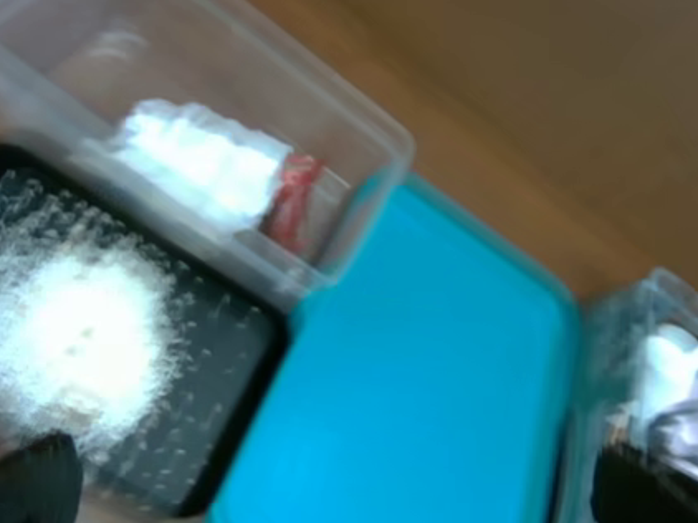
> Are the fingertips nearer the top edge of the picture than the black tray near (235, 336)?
No.
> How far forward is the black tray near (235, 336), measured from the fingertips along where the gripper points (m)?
0.314
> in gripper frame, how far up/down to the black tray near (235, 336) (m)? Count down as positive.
0.177
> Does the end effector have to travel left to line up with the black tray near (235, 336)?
Yes.
